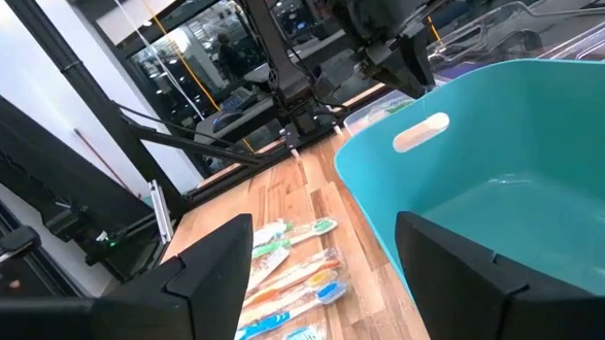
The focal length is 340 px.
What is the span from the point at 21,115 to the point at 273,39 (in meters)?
2.932

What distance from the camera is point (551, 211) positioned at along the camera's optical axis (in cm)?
28.3

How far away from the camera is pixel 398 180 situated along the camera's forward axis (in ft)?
1.127

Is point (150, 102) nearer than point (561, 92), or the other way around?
point (561, 92)

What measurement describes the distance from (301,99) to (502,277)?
0.694 metres

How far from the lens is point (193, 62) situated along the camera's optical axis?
3.613 m

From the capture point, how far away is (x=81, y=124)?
3259 millimetres

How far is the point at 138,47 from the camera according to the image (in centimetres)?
349.1

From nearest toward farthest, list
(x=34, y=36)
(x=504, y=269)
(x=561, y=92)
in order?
(x=504, y=269)
(x=561, y=92)
(x=34, y=36)

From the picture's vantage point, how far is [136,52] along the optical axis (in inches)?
137.52

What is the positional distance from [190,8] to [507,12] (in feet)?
12.209

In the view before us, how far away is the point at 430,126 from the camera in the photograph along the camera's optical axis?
0.332 meters

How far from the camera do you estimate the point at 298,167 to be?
2.215 ft

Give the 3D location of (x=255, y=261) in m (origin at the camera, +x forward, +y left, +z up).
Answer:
(0.453, 0.064, -0.123)

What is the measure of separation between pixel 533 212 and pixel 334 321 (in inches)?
7.80

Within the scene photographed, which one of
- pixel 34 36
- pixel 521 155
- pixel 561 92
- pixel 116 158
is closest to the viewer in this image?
pixel 561 92

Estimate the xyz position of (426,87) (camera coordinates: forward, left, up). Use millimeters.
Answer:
(375, -138, 92)

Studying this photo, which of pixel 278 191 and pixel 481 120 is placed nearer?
pixel 481 120

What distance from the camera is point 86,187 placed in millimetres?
2726

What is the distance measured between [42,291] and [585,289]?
296.4cm

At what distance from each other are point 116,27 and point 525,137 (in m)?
4.290

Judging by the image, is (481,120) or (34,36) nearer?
(481,120)

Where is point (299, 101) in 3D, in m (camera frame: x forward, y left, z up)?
(0.735, 0.007, 0.150)
